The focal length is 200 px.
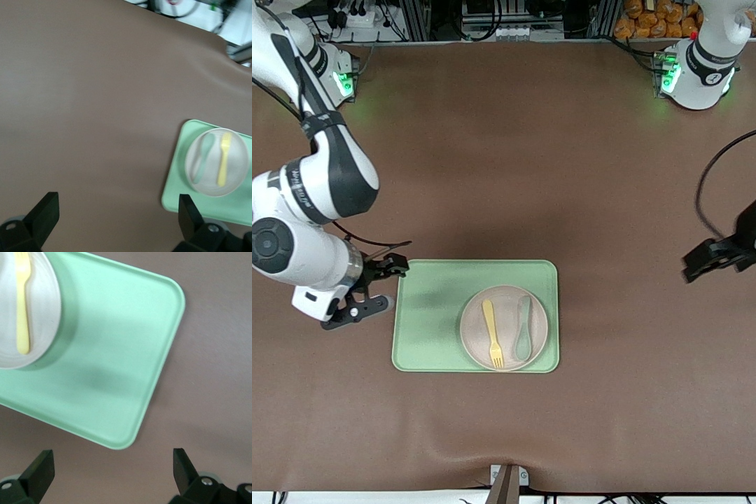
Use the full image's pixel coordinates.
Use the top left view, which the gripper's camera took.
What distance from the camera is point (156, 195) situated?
0.56 m

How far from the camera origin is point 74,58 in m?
0.51

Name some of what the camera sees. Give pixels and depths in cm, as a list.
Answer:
- plate (236, 168): 58.3 cm

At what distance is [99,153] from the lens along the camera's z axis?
53.3cm

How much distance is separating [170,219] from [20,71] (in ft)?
1.83

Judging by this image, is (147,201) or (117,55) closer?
(117,55)

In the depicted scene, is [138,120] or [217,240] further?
[138,120]

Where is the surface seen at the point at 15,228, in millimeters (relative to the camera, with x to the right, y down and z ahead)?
(-56, 52, 104)

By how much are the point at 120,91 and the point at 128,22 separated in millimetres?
178

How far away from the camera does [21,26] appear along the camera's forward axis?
48.7 cm

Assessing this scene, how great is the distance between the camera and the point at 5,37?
19.02 inches

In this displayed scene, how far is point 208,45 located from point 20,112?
1.733 feet

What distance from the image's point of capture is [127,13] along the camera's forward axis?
0.53m

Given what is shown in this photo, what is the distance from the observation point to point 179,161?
0.57 meters

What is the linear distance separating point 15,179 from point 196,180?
0.48 m

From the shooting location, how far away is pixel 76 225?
53.3cm

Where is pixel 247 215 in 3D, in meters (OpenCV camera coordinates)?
(0.377, 0.278, 0.611)

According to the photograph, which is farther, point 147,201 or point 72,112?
point 147,201
